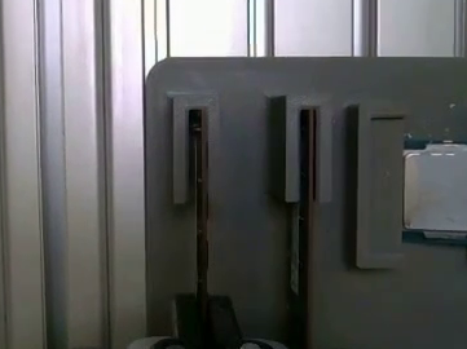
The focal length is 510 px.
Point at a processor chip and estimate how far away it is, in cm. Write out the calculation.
Location: (453, 179)
Edge pixels: (453, 244), (455, 143)
Apparent span = √((455 − 453)² + (244 − 143)²) = 101 px
Real span ≈ 3.6 cm
Depth = focal length × real span ÷ apparent span = 510 × 3.6 ÷ 101 = 18.2 cm
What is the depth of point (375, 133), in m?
0.177
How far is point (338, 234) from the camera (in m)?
0.185
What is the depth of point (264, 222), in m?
0.185
